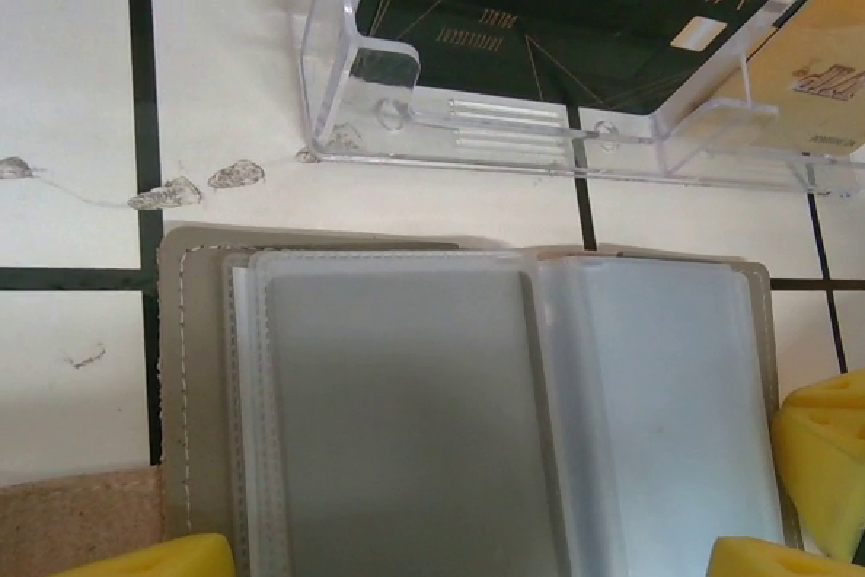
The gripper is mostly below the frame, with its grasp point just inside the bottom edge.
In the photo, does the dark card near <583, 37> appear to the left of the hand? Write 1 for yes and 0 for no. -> 0
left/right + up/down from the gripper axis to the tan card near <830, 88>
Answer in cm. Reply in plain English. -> To line the gripper up with the tan card near <830, 88> in its own frame, it should move 10.3 cm to the right and 6.8 cm up.
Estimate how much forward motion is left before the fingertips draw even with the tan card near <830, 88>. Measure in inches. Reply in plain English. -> The approach-axis offset between the TCP and the tan card near <830, 88> is 4.4 in.
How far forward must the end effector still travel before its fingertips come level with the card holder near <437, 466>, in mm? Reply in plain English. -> The card holder near <437, 466> lies ahead of the gripper tips, along the gripper axis, by 21 mm.
